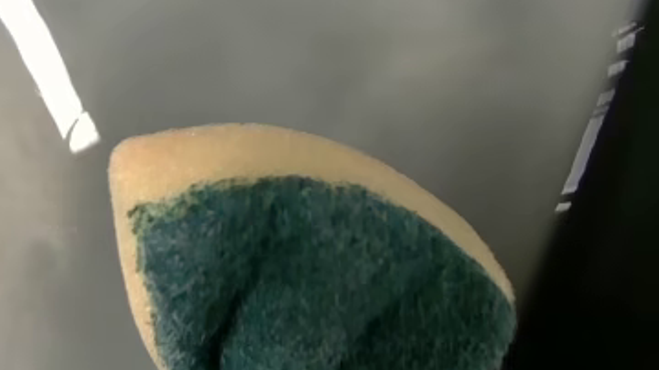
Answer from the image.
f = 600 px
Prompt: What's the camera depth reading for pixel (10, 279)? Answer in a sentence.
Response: The depth is 12.8 cm.

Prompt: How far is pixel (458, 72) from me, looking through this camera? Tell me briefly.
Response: 13.7 cm or so.

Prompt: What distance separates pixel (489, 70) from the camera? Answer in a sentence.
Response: It's roughly 13.8 cm from the lens.

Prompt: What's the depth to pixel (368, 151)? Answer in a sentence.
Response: I'd estimate 13.6 cm.

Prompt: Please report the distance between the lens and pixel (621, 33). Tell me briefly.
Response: Roughly 14.0 cm from the viewpoint.

